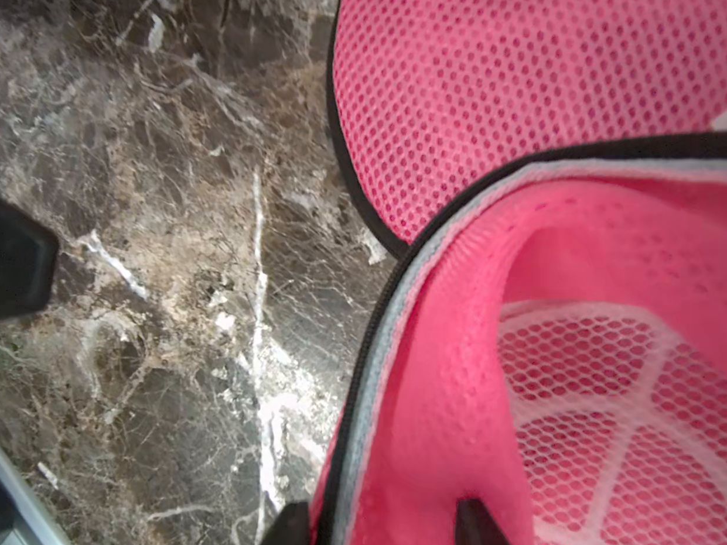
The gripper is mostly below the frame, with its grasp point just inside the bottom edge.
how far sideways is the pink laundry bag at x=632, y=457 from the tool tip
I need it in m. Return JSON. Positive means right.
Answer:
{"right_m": 0.084}
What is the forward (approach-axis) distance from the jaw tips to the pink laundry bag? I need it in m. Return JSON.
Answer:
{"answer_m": 0.033}
